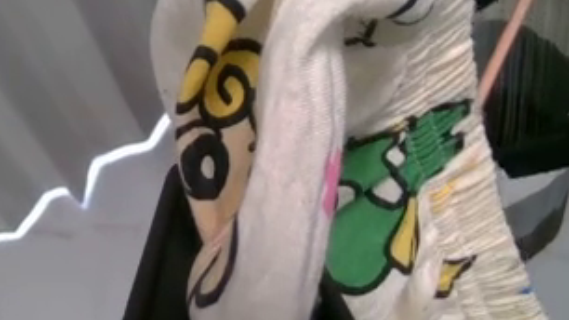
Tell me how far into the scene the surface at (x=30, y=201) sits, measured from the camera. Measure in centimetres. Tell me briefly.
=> In camera coordinates, the surface at (x=30, y=201) has a depth of 153.5 centimetres.
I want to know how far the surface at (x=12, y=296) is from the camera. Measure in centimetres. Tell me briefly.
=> The estimated depth of the surface at (x=12, y=296) from the camera is 136.2 centimetres.
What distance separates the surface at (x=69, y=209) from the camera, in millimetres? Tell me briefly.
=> The surface at (x=69, y=209) has a depth from the camera of 1514 millimetres.
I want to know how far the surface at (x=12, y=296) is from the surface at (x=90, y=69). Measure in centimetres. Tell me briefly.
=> The 3D distance between the surface at (x=12, y=296) and the surface at (x=90, y=69) comes to 58.9 centimetres.
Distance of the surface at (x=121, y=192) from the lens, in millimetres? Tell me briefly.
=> The z-distance from the camera to the surface at (x=121, y=192) is 1528 millimetres.
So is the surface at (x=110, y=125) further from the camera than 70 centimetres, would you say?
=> yes
